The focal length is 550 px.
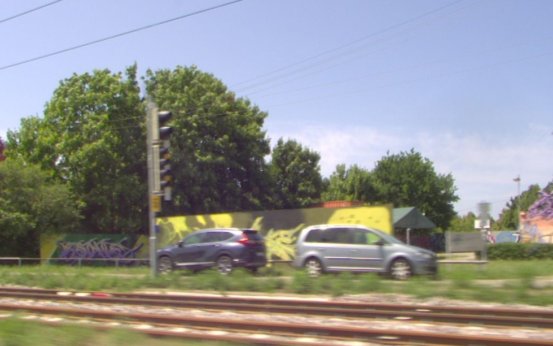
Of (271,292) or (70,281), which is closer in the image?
(271,292)

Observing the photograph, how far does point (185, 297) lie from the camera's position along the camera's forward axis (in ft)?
38.2

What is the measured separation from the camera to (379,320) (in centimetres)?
813

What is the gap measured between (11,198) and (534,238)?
3706 centimetres

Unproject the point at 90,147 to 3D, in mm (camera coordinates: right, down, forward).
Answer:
(-12396, -1670, 36436)

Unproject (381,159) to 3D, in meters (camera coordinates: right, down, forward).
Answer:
(13.67, -1.55, 74.99)

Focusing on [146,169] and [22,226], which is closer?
[22,226]

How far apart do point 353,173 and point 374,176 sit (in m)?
5.83

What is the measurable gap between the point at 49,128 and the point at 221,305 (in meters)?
33.7

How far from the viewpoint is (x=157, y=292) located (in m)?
12.7

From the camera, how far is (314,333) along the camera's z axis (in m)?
6.85

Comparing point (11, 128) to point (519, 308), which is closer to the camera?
point (519, 308)

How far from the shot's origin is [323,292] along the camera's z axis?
11.5 m

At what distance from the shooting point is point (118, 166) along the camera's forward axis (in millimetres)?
40903

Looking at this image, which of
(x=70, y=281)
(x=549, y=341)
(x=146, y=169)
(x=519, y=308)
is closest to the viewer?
(x=549, y=341)

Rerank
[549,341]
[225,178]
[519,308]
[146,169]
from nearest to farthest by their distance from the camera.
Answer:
[549,341] → [519,308] → [146,169] → [225,178]

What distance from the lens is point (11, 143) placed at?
1483 inches

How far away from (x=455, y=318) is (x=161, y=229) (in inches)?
1073

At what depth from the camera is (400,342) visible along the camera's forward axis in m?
6.38

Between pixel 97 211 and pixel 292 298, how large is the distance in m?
36.5

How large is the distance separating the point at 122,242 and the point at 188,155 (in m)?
7.67

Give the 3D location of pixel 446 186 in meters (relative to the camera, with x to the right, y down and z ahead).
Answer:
(21.84, 1.90, 74.34)

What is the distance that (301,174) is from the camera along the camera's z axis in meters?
52.8
